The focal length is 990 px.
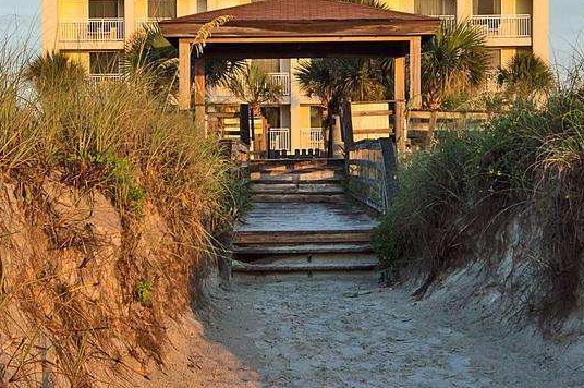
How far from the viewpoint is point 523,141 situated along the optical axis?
25.1ft

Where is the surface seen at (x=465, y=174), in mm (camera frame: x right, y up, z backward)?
(1559, 172, -8846)

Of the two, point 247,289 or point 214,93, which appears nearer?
point 247,289

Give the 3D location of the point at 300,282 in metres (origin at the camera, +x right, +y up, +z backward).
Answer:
(0.08, -0.90, -10.02)

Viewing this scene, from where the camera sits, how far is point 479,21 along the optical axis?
41349 millimetres

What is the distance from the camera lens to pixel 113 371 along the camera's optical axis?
5286 mm

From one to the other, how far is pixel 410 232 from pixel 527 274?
243 cm

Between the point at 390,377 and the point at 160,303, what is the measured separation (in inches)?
63.9

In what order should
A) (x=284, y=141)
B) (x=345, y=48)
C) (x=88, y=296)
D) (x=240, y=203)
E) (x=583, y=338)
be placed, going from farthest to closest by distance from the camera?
(x=284, y=141), (x=345, y=48), (x=240, y=203), (x=583, y=338), (x=88, y=296)

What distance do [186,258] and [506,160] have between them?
8.80 feet

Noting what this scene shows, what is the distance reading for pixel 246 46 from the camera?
56.4 feet

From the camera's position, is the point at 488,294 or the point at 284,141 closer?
the point at 488,294

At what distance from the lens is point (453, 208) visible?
9.11 m

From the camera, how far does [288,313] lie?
8.37 metres

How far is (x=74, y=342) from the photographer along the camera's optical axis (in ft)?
15.8

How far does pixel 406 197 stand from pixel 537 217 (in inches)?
109

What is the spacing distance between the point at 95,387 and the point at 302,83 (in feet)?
82.6

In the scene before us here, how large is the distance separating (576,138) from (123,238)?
3141mm

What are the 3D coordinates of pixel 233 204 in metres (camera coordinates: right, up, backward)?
(-0.65, -0.11, -11.05)

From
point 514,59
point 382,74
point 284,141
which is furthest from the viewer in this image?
point 284,141

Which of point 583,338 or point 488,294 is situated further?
point 488,294

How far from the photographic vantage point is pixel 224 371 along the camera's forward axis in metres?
6.41

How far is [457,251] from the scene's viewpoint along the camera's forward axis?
29.0 ft
